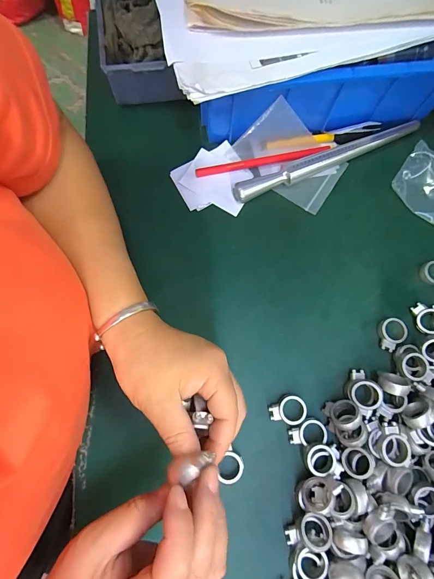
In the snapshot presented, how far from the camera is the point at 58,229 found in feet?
0.74

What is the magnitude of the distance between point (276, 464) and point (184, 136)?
367 millimetres

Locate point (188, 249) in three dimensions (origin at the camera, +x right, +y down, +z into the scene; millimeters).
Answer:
(-31, -44, 337)

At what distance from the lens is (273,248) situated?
13.01 inches

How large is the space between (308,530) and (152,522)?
0.15 metres

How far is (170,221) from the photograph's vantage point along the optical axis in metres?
0.35

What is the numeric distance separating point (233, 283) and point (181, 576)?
22.9 centimetres

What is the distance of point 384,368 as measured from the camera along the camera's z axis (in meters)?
0.31

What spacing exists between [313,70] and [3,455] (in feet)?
1.21

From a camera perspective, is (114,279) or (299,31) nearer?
(114,279)

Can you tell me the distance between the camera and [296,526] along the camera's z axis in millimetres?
268

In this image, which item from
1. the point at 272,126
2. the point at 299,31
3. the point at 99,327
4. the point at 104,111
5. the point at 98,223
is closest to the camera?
the point at 99,327

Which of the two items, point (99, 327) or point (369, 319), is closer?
point (99, 327)

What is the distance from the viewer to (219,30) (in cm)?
28.7

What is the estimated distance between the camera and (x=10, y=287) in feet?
0.50

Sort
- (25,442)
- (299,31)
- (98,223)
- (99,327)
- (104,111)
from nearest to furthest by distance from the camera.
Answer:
(25,442) → (99,327) → (98,223) → (299,31) → (104,111)

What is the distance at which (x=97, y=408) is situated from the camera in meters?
0.29

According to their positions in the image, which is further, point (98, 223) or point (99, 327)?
point (98, 223)

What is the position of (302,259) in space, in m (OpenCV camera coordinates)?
(0.091, -0.032, 0.328)

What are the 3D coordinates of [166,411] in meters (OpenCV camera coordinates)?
(-0.032, 0.079, 0.199)

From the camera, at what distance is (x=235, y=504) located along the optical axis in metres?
0.28

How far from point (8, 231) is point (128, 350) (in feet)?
0.31

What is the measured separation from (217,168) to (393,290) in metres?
0.23
